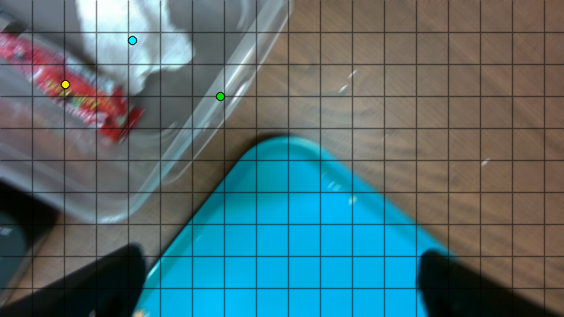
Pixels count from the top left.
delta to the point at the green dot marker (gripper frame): 1.1 in to the left, 1.5 in up, 2.5 in forward
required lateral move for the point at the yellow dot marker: left
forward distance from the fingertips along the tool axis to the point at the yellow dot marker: 4.8 in
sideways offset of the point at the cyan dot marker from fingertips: 3.7 in to the left
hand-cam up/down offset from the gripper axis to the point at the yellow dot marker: 1.4 in up
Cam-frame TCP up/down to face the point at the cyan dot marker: up
